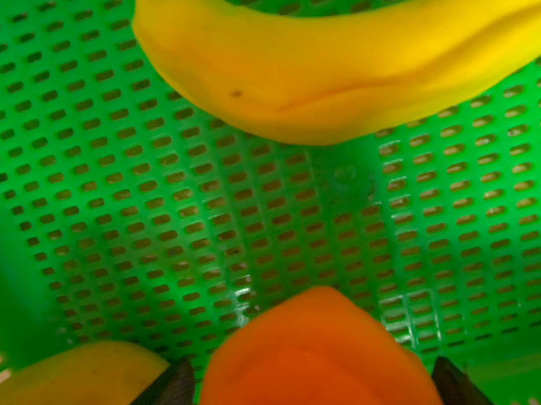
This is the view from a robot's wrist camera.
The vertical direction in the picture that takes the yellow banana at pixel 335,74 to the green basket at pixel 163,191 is down.
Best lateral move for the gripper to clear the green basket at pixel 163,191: right.
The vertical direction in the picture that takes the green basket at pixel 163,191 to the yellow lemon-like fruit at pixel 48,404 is down.
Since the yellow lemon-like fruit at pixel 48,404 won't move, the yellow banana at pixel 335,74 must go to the left in the image to meet it.
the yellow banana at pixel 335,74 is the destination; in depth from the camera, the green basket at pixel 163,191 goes closer
